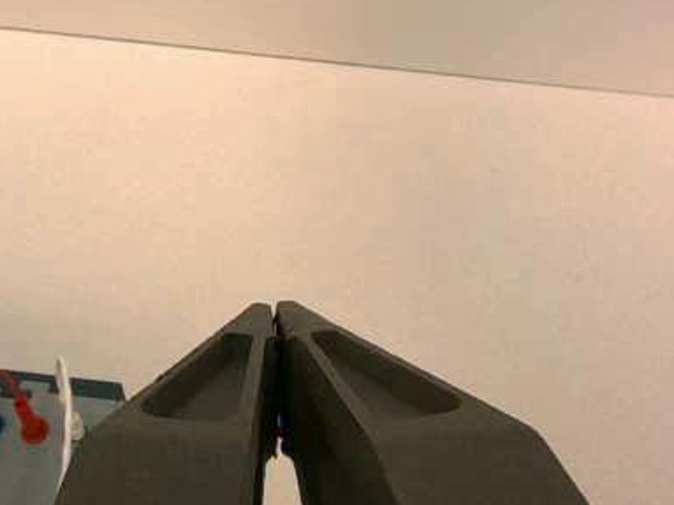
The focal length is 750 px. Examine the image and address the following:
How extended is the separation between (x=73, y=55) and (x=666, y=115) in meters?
0.533

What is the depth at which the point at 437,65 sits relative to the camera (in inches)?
26.89

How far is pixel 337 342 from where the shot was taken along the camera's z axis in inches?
4.65

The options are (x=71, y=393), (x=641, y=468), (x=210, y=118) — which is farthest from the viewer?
(x=210, y=118)

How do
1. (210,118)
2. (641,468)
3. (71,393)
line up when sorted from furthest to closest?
(210,118) > (641,468) > (71,393)

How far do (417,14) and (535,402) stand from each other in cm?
33.4

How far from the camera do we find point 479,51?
0.668m

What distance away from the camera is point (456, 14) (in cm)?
64.1

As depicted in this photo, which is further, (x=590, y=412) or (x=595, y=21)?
(x=595, y=21)

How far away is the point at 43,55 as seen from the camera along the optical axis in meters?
0.669

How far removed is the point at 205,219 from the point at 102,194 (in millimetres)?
86

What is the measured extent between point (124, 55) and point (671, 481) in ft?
1.787

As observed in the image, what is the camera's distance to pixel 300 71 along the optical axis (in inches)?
26.76

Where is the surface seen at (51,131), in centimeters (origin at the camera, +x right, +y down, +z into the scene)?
(-24.5, -10.4, 61.2)

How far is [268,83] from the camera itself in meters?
0.666

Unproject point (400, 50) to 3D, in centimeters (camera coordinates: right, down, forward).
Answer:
(5.5, -18.2, 67.3)

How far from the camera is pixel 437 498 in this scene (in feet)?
0.248

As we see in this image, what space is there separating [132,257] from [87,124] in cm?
15.2

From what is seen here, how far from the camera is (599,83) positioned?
0.683 meters

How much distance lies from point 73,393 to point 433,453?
1.119 ft

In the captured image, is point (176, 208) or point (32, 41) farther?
point (32, 41)

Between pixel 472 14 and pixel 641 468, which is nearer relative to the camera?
pixel 641 468

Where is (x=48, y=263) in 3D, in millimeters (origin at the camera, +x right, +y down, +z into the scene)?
(-213, 8, 533)
